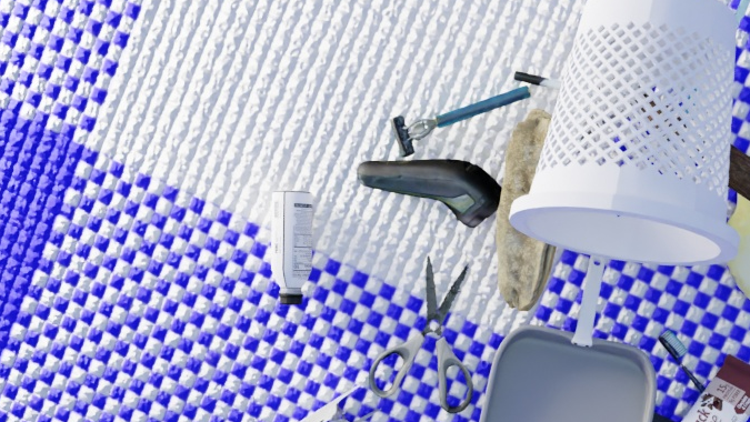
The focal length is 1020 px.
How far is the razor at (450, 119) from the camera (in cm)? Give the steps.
Edge pixels: (394, 135), (530, 95)
Physical span across the line of sight: about 14.2 cm
Span in the image = sqrt((530 - 394)^2 + (135 - 95)^2) = 142 px
Depth = focal length * physical span / span in the image = 1020 * 14.2 / 142 = 102.0 cm
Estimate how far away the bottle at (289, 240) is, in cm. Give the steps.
Edge pixels: (293, 191), (291, 304)
Physical span across the line of sight: about 11.5 cm
Span in the image = sqrt((293 - 291)^2 + (304 - 191)^2) = 113 px
Depth = focal length * physical span / span in the image = 1020 * 11.5 / 113 = 103.8 cm
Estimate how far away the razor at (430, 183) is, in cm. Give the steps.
Edge pixels: (360, 163), (492, 214)
Physical span across the line of sight: about 14.2 cm
Span in the image = sqrt((492 - 360)^2 + (214 - 163)^2) = 142 px
Depth = focal length * physical span / span in the image = 1020 * 14.2 / 142 = 102.0 cm
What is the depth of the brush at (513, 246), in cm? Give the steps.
Edge pixels: (521, 121), (530, 310)
Physical span across the line of sight: about 18.3 cm
Span in the image = sqrt((530 - 521)^2 + (310 - 121)^2) = 189 px
Depth = focal length * physical span / span in the image = 1020 * 18.3 / 189 = 98.8 cm
